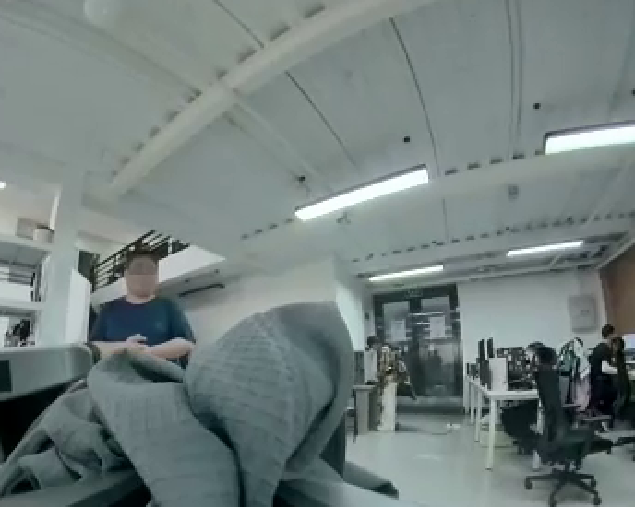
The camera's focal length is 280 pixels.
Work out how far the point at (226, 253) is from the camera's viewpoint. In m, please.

3.92 meters

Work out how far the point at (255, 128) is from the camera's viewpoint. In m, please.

2.29 meters

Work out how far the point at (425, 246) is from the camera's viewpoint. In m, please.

5.05 meters

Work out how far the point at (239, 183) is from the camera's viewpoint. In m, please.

2.95 meters

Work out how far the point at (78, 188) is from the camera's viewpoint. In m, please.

2.00 meters

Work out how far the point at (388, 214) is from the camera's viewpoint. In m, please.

3.95 meters

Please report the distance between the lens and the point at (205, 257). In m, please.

4.53 meters

